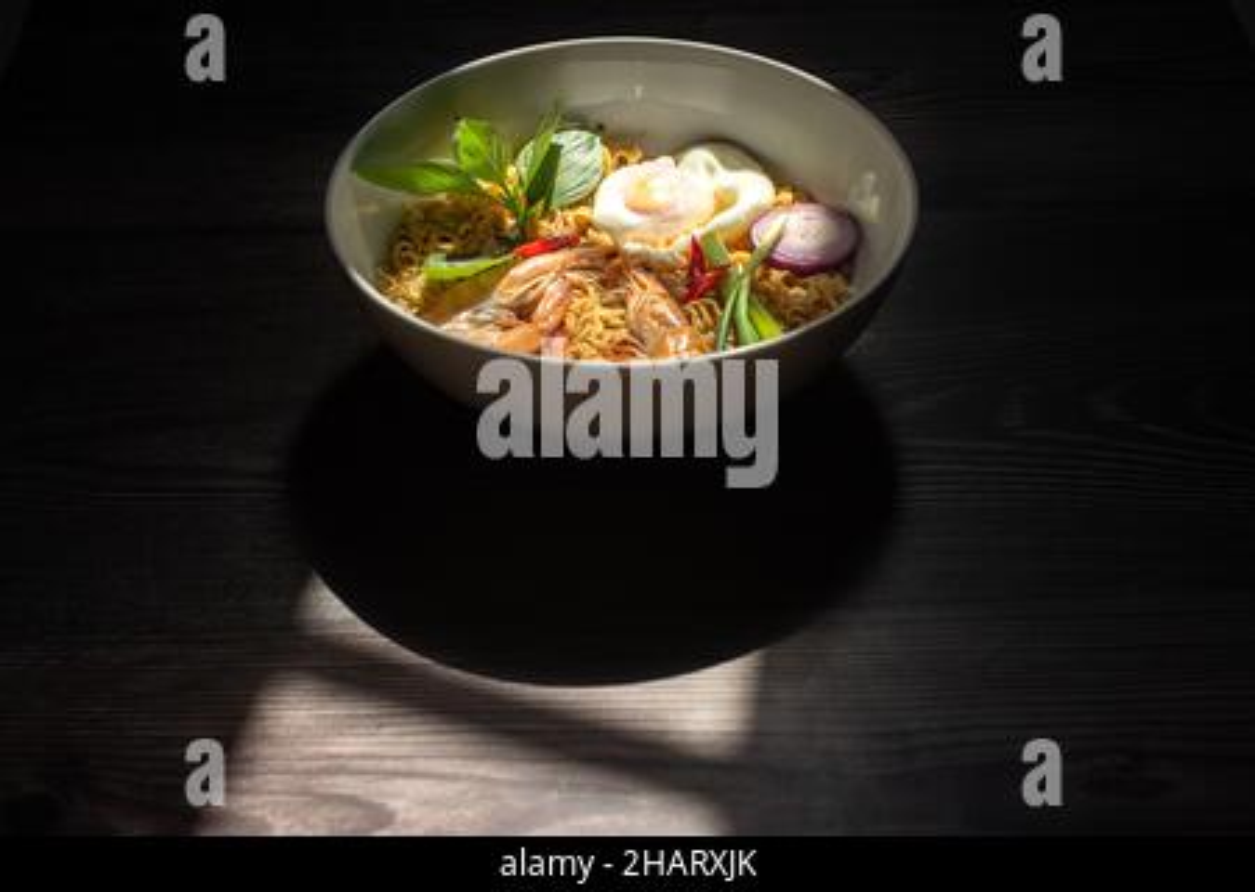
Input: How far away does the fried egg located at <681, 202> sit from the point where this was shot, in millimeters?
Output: 728 millimeters.
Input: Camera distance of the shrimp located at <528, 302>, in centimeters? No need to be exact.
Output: 70 centimeters.
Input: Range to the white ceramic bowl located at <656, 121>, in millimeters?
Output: 773 millimeters.
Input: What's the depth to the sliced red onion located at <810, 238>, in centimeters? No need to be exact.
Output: 72 centimeters.
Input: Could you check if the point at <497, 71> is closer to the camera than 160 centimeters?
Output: Yep.
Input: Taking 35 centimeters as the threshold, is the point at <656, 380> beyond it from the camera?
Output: Yep.
